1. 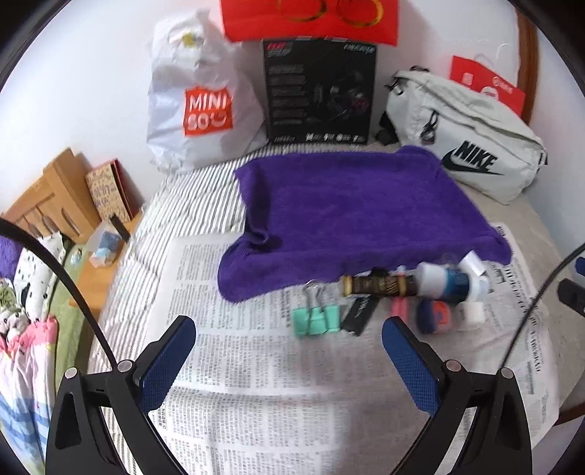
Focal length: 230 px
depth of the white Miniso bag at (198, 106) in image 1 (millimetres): 293
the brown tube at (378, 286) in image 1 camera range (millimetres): 208
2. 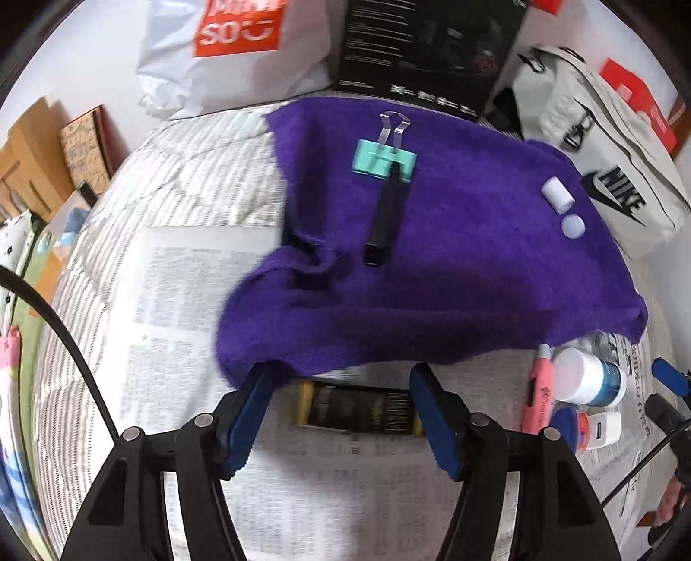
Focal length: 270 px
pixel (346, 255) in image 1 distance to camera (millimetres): 217
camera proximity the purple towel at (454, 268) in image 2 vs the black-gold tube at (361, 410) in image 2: black-gold tube
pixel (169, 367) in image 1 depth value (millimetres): 75
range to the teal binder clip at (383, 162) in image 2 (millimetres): 178
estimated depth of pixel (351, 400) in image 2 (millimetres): 116
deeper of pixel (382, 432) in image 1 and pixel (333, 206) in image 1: pixel (333, 206) in image 1
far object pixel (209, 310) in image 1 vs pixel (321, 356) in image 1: pixel (209, 310) in image 1
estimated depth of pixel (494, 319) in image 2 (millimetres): 109
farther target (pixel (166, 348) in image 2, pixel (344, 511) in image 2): pixel (166, 348) in image 2
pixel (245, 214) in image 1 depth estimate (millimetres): 259
